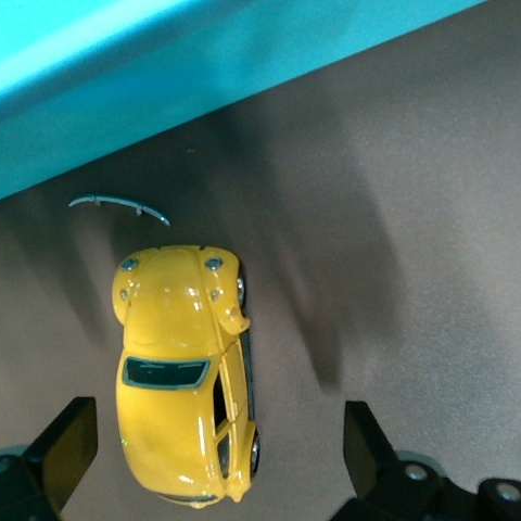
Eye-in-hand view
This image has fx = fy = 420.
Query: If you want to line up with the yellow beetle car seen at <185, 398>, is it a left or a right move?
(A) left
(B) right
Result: (A)
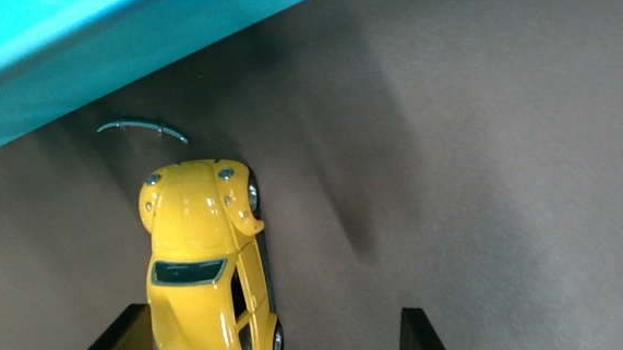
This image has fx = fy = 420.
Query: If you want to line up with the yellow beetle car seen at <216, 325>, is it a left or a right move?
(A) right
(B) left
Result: (B)
